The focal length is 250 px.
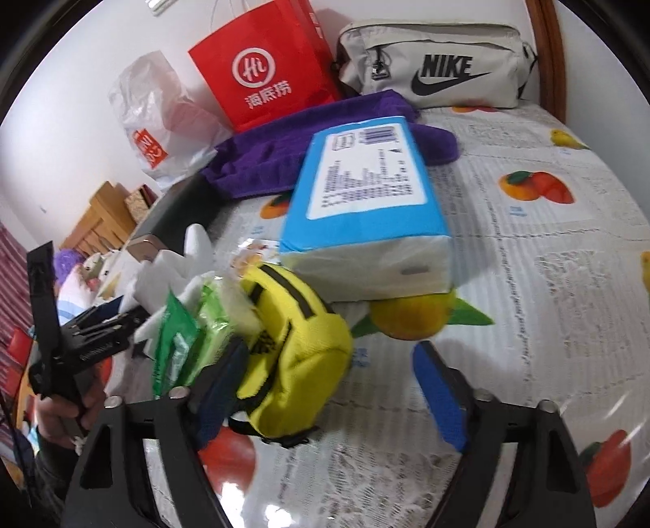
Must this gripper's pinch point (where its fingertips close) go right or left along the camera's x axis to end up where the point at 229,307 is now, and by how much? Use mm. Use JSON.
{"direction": "left", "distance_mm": 51}

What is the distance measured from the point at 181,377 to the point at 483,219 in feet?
0.757

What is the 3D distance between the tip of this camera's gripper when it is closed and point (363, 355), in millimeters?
22

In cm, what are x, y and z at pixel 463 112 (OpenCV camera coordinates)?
(21.1, -26.0, 29.1)

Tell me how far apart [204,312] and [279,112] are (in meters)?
0.433

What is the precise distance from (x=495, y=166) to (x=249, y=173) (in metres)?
0.274

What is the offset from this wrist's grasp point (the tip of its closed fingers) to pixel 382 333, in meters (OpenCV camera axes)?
(0.030, -0.003, 0.013)

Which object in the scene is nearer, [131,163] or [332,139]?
[332,139]

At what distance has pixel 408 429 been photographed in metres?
0.104

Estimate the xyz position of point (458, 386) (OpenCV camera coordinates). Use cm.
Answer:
(4.5, 3.8, 7.3)

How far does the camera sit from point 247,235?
25.2 cm

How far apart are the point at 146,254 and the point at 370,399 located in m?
0.280

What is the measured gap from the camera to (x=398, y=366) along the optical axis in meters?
0.127

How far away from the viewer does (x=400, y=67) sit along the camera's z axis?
0.923 ft

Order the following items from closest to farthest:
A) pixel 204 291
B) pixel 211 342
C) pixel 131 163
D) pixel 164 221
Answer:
pixel 211 342, pixel 204 291, pixel 164 221, pixel 131 163

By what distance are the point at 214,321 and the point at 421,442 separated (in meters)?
0.119

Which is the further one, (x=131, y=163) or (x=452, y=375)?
(x=131, y=163)

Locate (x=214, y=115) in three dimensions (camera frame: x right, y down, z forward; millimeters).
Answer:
(-259, -359, 430)

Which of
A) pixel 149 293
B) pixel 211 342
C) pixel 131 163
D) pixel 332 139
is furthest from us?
pixel 131 163

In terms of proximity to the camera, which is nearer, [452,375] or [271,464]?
[452,375]

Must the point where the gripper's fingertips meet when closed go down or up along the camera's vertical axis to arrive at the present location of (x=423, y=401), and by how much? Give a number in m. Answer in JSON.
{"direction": "down", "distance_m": 0.028}

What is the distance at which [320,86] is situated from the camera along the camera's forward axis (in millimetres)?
346

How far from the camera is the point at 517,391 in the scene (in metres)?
0.092

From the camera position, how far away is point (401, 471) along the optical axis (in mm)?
91

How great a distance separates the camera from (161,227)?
225 millimetres

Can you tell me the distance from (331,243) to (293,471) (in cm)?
12.6

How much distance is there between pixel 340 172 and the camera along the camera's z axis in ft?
0.497
